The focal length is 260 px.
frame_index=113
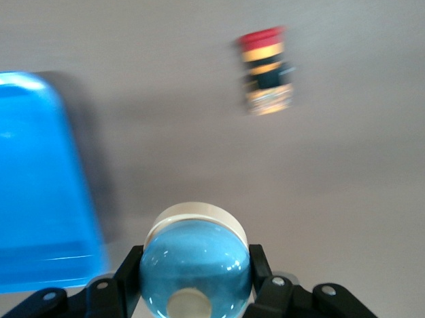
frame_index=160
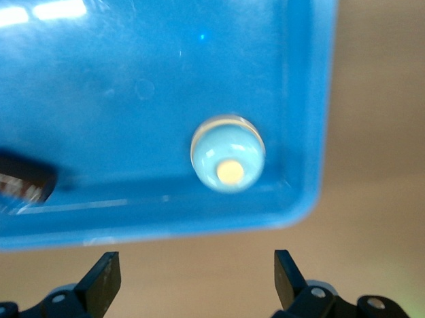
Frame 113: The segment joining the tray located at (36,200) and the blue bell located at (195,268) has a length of 29cm.
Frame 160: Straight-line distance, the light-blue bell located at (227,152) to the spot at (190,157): 5cm.
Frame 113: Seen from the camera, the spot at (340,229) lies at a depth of 34cm.
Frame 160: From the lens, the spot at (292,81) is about 20cm away.
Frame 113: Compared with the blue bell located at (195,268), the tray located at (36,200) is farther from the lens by 21cm.
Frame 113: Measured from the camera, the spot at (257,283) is 12cm away.
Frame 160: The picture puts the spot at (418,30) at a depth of 20cm.
